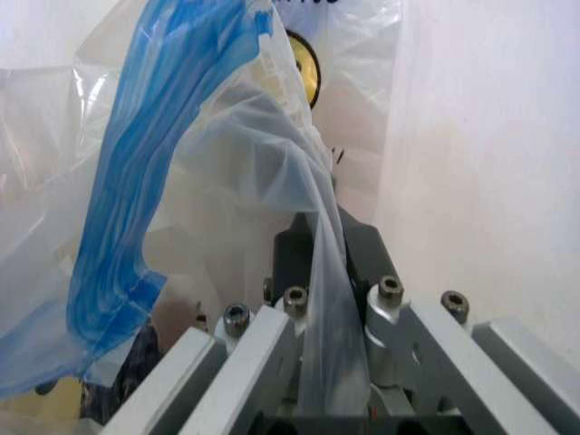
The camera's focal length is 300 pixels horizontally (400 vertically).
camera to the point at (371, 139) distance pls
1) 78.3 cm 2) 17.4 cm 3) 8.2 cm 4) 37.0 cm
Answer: 4)
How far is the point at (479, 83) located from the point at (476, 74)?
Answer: 0.9 cm
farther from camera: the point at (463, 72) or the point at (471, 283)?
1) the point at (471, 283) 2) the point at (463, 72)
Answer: 1)
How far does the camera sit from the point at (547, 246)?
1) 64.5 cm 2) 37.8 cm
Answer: 2)
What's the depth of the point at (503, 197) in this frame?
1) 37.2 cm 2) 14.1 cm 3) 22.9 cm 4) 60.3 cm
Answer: 1)
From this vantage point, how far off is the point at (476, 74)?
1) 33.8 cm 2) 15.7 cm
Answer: 1)
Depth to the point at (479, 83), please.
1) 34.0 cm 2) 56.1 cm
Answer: 1)
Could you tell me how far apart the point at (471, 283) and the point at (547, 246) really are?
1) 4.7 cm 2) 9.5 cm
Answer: 2)
